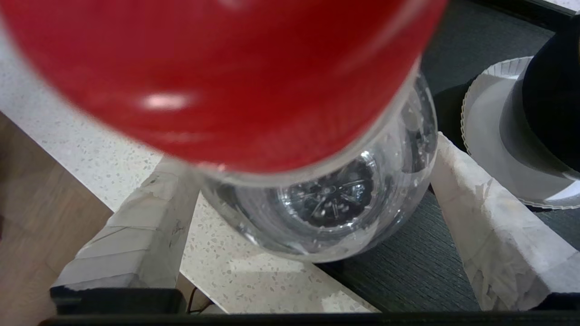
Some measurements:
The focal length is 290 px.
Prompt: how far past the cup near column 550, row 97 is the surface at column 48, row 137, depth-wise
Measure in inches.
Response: 5.5 inches

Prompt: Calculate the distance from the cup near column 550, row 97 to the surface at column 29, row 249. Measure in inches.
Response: 68.9 inches

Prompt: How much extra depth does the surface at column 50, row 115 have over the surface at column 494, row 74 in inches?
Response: 3.4 inches

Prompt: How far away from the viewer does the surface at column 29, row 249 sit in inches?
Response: 49.9 inches

